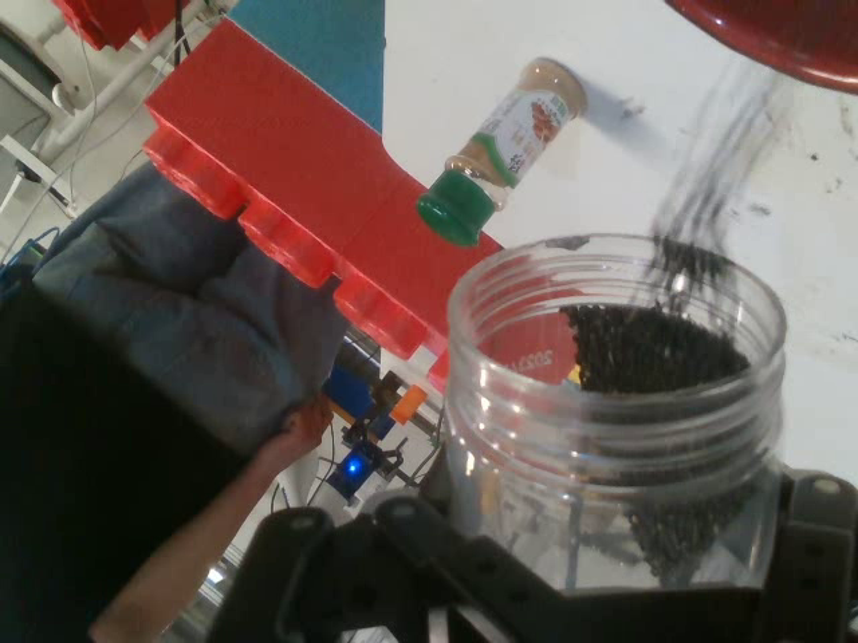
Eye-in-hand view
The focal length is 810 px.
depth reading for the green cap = 39 cm
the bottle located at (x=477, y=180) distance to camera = 40 cm
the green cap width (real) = 3 cm
